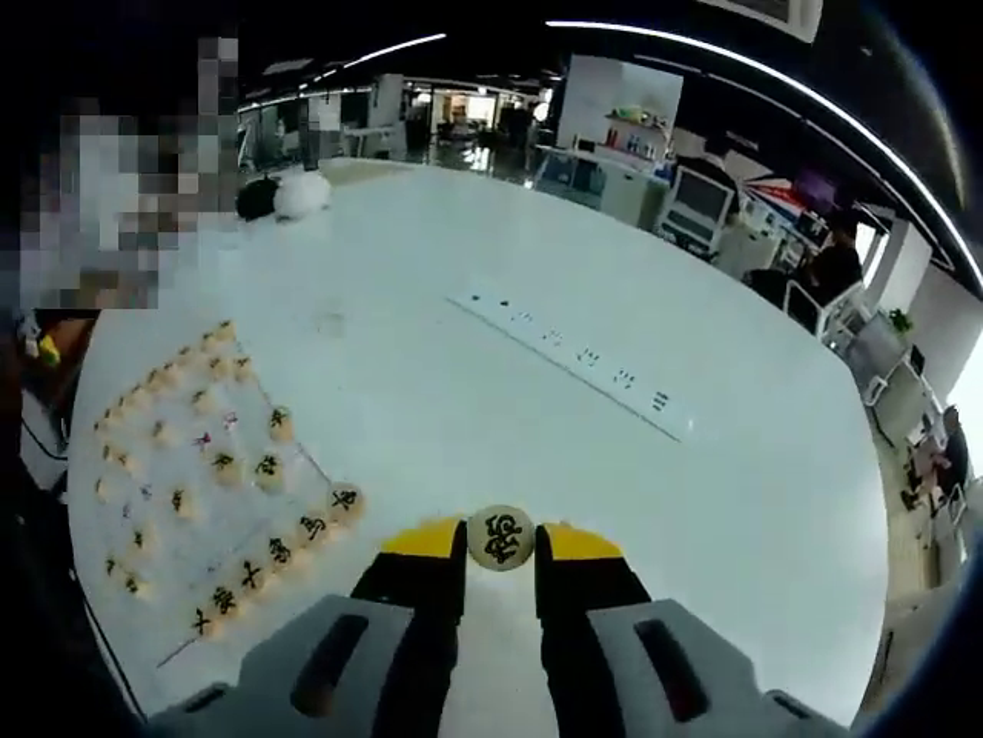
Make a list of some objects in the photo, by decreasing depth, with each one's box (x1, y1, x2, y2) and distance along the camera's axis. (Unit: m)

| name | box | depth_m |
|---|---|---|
| white office chair | [654, 166, 736, 258] | 1.808 |
| computer monitor | [676, 171, 728, 220] | 1.698 |
| black round object | [237, 177, 280, 221] | 0.542 |
| white round object | [273, 172, 330, 220] | 0.522 |
| white round object | [269, 406, 293, 443] | 0.208 |
| white round object | [253, 454, 284, 492] | 0.174 |

